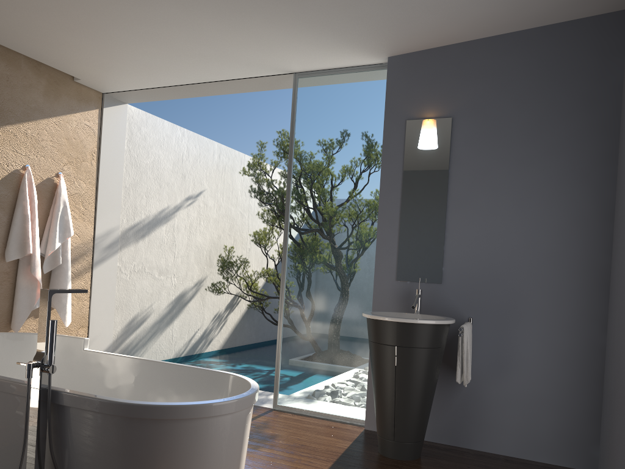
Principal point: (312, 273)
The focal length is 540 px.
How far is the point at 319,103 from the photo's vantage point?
15.5 ft

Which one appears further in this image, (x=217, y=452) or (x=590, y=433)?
(x=590, y=433)

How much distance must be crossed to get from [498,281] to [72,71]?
4310 mm

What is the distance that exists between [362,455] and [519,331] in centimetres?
142

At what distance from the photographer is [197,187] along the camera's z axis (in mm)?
7331

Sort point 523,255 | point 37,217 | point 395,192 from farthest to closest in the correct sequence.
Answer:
point 37,217, point 395,192, point 523,255

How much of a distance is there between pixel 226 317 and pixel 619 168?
5859 millimetres

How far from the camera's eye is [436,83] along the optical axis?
4177 millimetres

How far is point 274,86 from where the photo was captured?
519cm

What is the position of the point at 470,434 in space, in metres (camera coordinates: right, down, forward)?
(1.17, 1.19, 4.01)

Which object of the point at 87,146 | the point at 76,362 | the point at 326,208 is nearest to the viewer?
the point at 76,362

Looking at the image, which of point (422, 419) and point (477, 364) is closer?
point (422, 419)

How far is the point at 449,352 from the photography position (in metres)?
4.09

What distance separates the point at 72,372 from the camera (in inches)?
139

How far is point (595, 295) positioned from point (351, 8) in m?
2.55

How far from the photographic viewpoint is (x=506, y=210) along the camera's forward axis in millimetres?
3942

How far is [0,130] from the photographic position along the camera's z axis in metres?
4.74

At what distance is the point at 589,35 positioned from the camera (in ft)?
12.3

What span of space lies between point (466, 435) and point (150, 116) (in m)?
4.97

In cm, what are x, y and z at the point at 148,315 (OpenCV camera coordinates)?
(-201, 51, 659)

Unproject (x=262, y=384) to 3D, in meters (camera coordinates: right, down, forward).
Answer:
(-0.56, 1.24, 6.05)

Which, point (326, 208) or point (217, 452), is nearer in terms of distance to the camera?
point (217, 452)

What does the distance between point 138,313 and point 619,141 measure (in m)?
5.19
